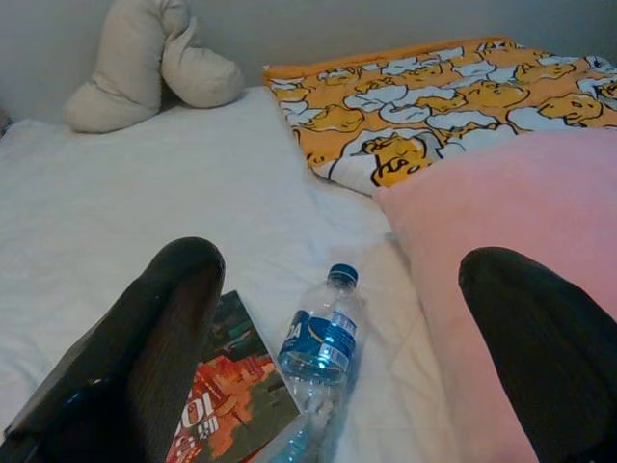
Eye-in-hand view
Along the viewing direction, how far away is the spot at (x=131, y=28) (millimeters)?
939 millimeters.

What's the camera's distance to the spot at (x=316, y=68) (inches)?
45.2 inches.

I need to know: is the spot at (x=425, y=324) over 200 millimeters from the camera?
Yep.

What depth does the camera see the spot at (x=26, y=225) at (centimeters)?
64.7 centimeters.

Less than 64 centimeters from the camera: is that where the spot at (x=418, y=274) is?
Yep.

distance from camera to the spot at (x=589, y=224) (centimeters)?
25.0 centimeters.

